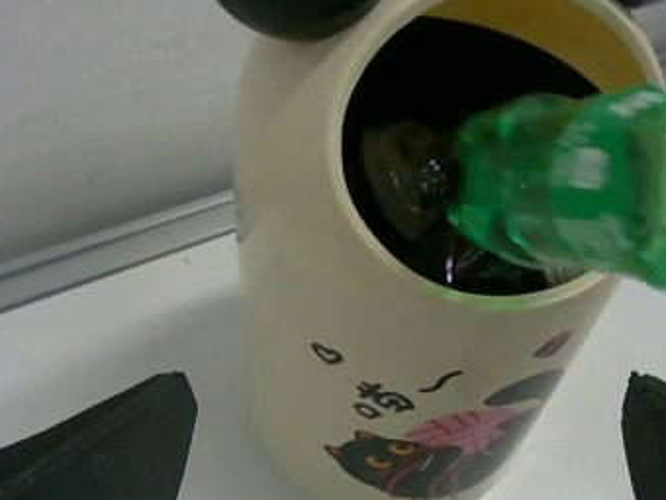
the spot at pixel [490, 267] camera depth = 0.37 m
the spot at pixel [367, 402] camera depth = 0.37 m
measured distance the spot at pixel [187, 104] to the spot at pixel [349, 428] = 0.34 m
far object the spot at pixel [402, 418] vs the spot at pixel [512, 332] = The spot at pixel [402, 418]
the spot at pixel [349, 428] depth from viewpoint = 0.40 m
the spot at pixel [312, 400] depth estimate = 0.40 m
the spot at pixel [490, 267] → the spot at pixel [512, 332] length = 0.06 m
the spot at pixel [187, 104] observed depth = 0.63 m
